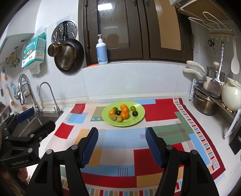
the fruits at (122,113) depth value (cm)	43.0
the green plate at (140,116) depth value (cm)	43.1
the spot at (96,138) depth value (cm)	10.6
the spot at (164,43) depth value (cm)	45.7
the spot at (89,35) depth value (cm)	44.1
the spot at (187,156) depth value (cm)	6.1
